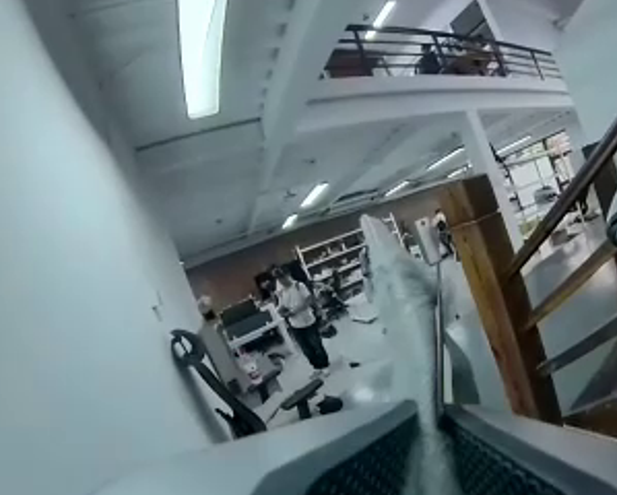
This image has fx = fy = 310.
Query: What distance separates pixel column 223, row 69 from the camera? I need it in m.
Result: 2.011 metres
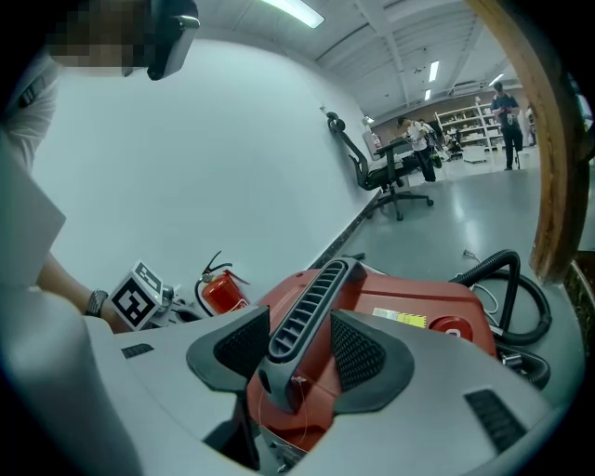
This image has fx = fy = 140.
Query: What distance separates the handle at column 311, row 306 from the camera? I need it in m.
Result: 0.109 metres
